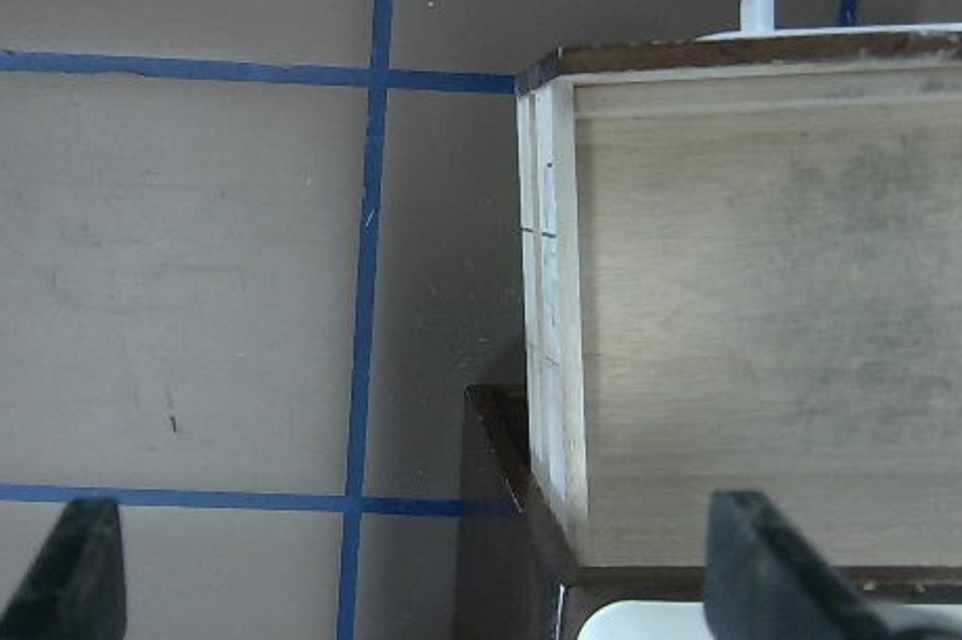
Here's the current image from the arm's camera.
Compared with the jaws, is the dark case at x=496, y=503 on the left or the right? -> I'm going with right.
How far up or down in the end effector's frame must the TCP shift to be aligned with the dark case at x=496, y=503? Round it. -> Go 12 centimeters down.
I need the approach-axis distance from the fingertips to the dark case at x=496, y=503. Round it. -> I'd say 26 centimeters.
